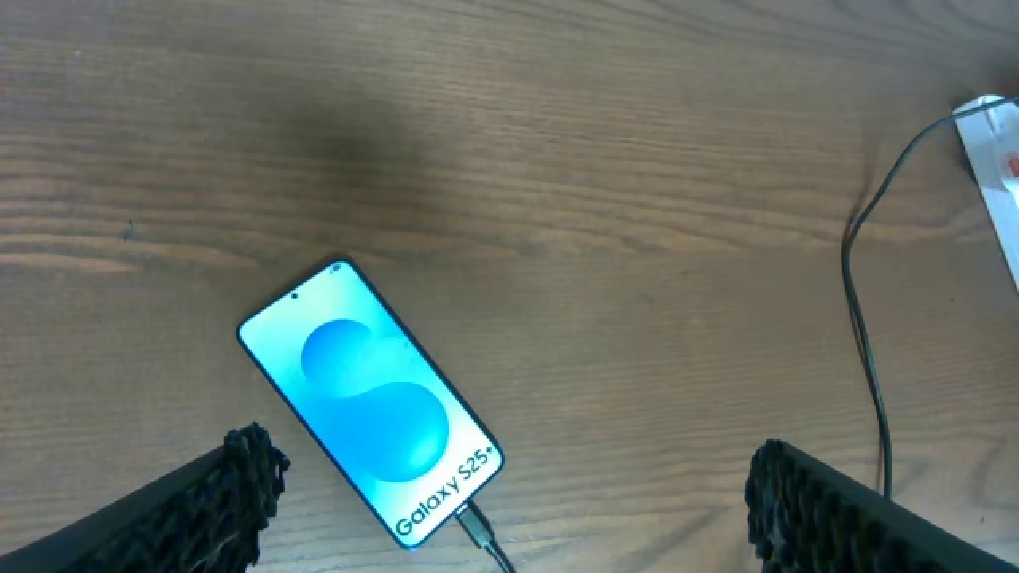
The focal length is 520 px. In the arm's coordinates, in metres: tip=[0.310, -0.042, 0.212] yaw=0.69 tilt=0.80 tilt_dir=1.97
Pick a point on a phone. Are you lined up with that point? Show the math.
Phone: pixel (402, 435)
Going straight down, the gripper lands at: (403, 454)
Error right in the picture ≈ -0.002 m
Error up in the picture ≈ 0.010 m
Picture right, in the arm's axes = (cos(yaw), sin(yaw)) = (cos(0.69), sin(0.69)) = (0.771, 0.637)
Picture up, in the arm's axes = (-sin(yaw), cos(yaw)) = (-0.637, 0.771)
Move = error right · picture right + error up · picture up = -0.002 · (0.771, 0.637) + 0.010 · (-0.637, 0.771) = (-0.008, 0.006) m
Target = tip + move = (0.310, -0.042) + (-0.008, 0.006) = (0.302, -0.036) m
Length of the move = √((-0.008)² + 0.006²) = 0.010 m
Lined up (within 0.02 m)? 0.010 < 0.02, so yes
